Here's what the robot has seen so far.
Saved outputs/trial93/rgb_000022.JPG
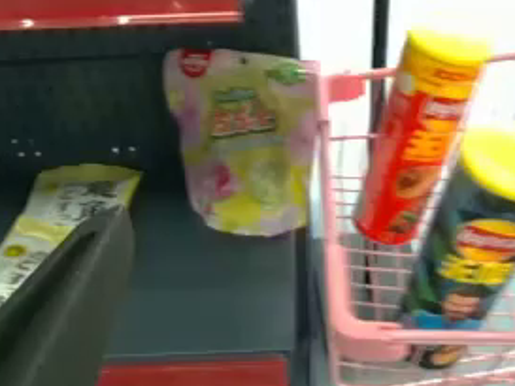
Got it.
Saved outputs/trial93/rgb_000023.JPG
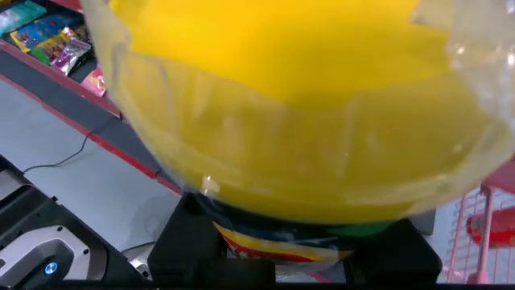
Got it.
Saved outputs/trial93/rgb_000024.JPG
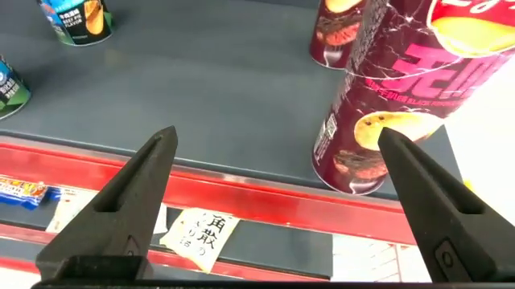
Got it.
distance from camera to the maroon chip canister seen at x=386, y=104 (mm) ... 135
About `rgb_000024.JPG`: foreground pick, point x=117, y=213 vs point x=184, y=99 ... point x=117, y=213
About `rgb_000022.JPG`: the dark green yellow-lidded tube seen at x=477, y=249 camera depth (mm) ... 379
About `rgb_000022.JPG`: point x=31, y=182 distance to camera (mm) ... 839
